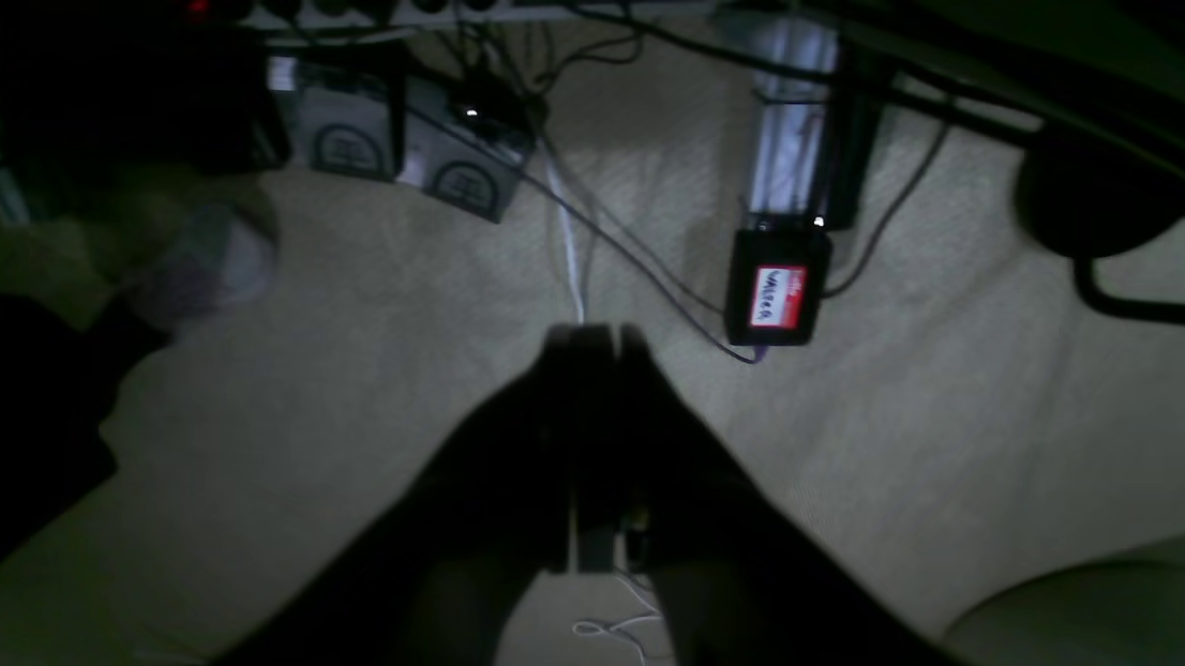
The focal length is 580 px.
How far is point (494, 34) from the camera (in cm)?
54.9
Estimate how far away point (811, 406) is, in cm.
78.3
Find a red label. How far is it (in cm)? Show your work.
Position in the image: (776, 293)
Endpoints: (771, 328), (783, 266)
Apparent size = √((783 - 771)² + (328 - 266)²) = 63 px
Physical size ≈ 7.0 cm
Distance from the camera = focal length · physical size / apparent size = 580 · 7.0 / 63 = 64.4 cm
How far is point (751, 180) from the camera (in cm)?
59.6
